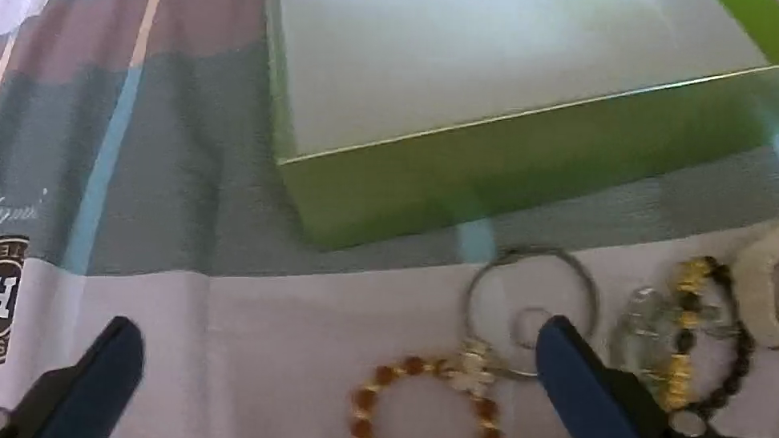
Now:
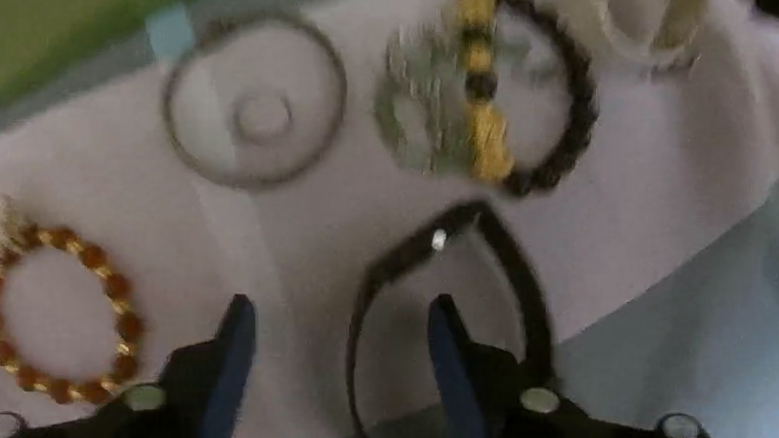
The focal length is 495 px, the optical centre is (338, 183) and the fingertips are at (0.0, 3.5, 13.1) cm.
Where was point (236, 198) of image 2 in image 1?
[505, 384]
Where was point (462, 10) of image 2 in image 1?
[682, 281]
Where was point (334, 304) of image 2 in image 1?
out of view
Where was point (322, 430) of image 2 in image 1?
out of view
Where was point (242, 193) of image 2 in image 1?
[510, 382]
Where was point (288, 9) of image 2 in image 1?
[568, 252]
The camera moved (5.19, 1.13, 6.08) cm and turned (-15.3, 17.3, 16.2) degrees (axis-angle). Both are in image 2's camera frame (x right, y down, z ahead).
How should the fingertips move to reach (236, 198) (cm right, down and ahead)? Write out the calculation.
Same point in image 1: (505, 384)
Lens distortion: too large to triangulate
Depth by eye ≈ 14.5 cm
Right of the camera = (x − centre x) × depth ÷ focal length = (236 − 338) × 14.5 ÷ 495 = -3.0 cm
Down from the camera = (y − centre y) × depth ÷ focal length = (198 − 183) × 14.5 ÷ 495 = 0.4 cm
Offset = (right, down, depth) − fingertips = (-3.0, 0.4, 14.5) − (0.0, 3.5, 13.1) = (-3.0, -3.1, 1.4) cm
Would closing now pinch that exact spot? no
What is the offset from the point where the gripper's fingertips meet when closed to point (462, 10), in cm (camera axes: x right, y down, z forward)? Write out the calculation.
Same point in image 1: (682, 281)
Lens distortion: too large to triangulate
Depth by eye ≈ 14.9 cm
Right of the camera ≈ 4.0 cm
Down from the camera ≈ -5.6 cm
Offset = (right, down, depth) − fingertips = (4.0, -5.6, 14.9) − (0.0, 3.5, 13.1) = (4.0, -9.1, 1.8) cm
Would closing now pinch that exact spot? no
